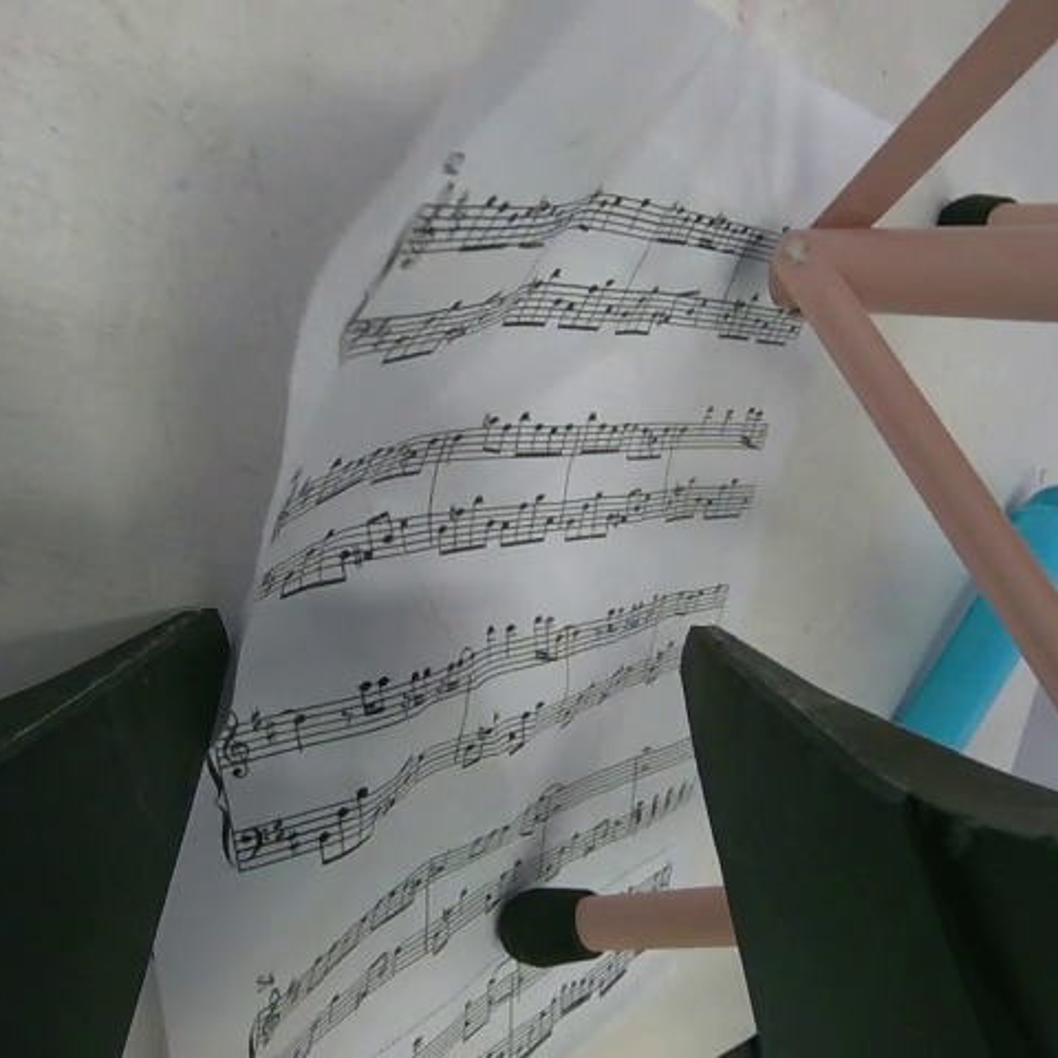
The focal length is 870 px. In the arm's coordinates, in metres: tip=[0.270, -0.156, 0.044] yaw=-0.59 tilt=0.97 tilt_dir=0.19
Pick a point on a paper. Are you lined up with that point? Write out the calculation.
Paper: pixel (543, 406)
Where the gripper would land if lowered vertically: (338, 596)
Gap right in the image ≈ 0.058 m
Gap up in the image ≈ 0.033 m
Image right, in the arm's axes = (cos(yaw), sin(yaw)) = (cos(-0.59), sin(-0.59)) = (0.831, -0.556)
Image up, in the arm's axes = (-sin(yaw), cos(yaw)) = (0.556, 0.831)
Move = gap right × image right + gap up × image up = 0.058 × (0.831, -0.556) + 0.033 × (0.556, 0.831) = (0.067, -0.005) m
Target = tip + move = (0.270, -0.156) + (0.067, -0.005) = (0.337, -0.161) m
Length of the move = √(0.067² + (-0.005)²) = 0.067 m
Lined up (within 0.02 m)? 0.067 ≥ 0.02, so no
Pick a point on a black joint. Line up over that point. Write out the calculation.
Black joint: pixel (538, 935)
Where the gripper would land if lowered vertically: (338, 596)
Gap right in the image ≈ 0.051 m
Gap up in the image ≈ -0.103 m
Image right, in the arm's axes = (cos(yaw), sin(yaw)) = (cos(-0.59), sin(-0.59)) = (0.831, -0.556)
Image up, in the arm's axes = (-sin(yaw), cos(yaw)) = (0.556, 0.831)
Move = gap right × image right + gap up × image up = 0.051 × (0.831, -0.556) + (-0.103) × (0.556, 0.831) = (-0.015, -0.114) m
Target = tip + move = (0.270, -0.156) + (-0.015, -0.114) = (0.255, -0.270) m
Length of the move = √((-0.015)² + (-0.114)²) = 0.115 m
Already lined up (within 0.02 m)? 0.115 ≥ 0.02, so no
